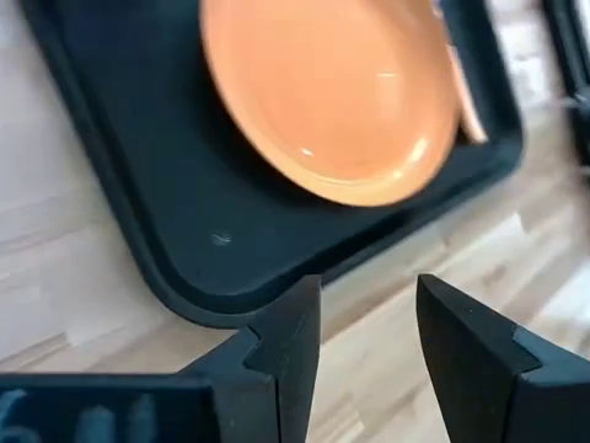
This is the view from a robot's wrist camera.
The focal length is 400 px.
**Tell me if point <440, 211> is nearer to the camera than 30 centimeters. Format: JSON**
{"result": false}

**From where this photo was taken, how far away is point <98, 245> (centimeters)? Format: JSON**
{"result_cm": 26.0}

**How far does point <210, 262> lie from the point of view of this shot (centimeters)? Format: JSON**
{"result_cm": 29.1}

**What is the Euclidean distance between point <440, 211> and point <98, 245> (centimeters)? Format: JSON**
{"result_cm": 30.4}

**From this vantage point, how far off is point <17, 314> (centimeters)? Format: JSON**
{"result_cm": 23.9}

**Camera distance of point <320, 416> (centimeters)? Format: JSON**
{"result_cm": 32.2}

